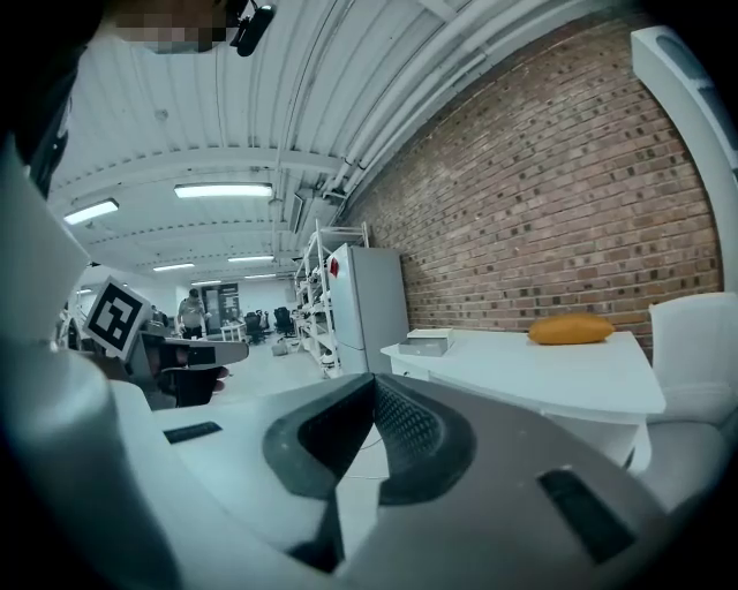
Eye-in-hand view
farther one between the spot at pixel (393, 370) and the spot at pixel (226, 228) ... The spot at pixel (226, 228)
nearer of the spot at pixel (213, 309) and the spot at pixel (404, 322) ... The spot at pixel (404, 322)
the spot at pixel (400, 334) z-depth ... 5.0 feet
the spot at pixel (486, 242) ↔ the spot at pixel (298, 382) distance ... 9.0 feet
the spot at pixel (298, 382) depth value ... 7.4 feet
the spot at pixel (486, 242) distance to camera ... 3.2 feet
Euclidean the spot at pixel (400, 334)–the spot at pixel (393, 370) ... 1.6 feet
